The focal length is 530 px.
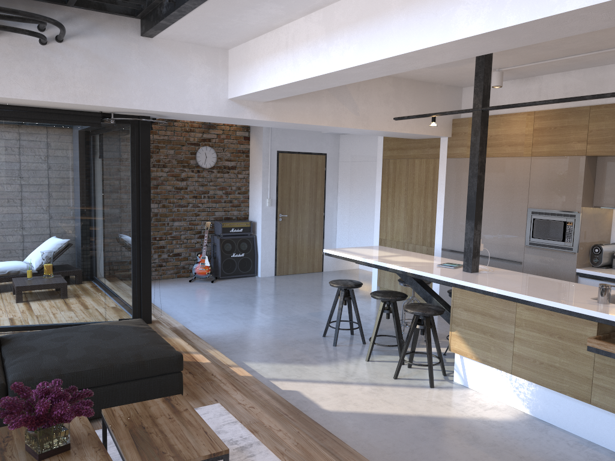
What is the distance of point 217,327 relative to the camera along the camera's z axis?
6.00 metres

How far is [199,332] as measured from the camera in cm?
580

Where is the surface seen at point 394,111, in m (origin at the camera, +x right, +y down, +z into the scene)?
(1.00, -1.46, 6.11)

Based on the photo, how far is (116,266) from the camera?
523 centimetres

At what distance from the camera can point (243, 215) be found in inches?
362

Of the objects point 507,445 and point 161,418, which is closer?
point 161,418

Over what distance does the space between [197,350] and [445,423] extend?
2.29 meters

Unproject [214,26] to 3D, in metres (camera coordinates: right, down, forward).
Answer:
(-0.73, -1.67, 4.18)

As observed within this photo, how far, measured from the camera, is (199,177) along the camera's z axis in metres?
8.70

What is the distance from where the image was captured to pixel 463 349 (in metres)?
4.36

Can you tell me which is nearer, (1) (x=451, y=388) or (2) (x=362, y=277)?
(1) (x=451, y=388)

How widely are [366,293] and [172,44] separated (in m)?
4.64

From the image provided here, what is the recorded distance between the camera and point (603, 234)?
556 cm

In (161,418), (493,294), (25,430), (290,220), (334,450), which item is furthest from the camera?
(290,220)

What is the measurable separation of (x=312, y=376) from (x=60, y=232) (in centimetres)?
274

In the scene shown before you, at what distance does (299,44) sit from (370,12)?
32.2 inches

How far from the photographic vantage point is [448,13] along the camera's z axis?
2721mm

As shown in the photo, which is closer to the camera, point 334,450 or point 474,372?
point 334,450

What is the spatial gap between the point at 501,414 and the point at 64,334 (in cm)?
321

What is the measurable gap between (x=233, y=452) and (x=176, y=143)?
6.36m

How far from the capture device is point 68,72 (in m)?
4.25

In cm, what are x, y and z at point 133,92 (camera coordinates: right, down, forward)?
(-149, -124, 454)

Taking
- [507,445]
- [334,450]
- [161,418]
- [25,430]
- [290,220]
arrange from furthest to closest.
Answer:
[290,220], [507,445], [334,450], [161,418], [25,430]
